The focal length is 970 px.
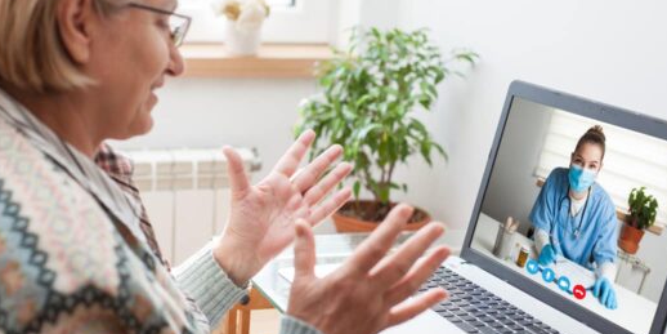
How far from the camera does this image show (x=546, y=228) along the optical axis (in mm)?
1390

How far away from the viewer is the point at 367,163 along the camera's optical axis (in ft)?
7.49

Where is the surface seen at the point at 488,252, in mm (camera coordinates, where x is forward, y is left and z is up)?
(1511, -242, -132)

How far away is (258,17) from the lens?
2526 millimetres

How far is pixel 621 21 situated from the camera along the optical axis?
1.80 m

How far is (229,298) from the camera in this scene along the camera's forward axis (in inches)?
51.4

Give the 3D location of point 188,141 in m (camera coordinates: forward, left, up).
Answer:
(2.60, 0.39, 0.07)

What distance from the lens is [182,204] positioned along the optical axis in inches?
101

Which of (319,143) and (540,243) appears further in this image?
(319,143)

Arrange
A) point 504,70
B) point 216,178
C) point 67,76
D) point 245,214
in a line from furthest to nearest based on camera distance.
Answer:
point 216,178 → point 504,70 → point 245,214 → point 67,76

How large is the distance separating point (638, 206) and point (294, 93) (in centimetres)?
153

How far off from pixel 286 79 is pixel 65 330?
1.88 meters

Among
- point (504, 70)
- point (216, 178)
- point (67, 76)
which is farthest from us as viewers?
point (216, 178)

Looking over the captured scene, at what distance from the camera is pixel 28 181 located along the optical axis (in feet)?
2.78

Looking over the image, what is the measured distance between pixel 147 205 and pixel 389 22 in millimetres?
801

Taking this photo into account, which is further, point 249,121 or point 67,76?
point 249,121

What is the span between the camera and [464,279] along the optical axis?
1479 mm

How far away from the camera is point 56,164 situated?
2.92 ft

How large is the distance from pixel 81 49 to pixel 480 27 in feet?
4.75

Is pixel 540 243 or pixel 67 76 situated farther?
pixel 540 243

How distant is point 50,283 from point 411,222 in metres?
1.57

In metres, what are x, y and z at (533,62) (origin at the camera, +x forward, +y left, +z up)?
(2.04, -0.42, 0.22)

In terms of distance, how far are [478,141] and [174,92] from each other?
0.81 m
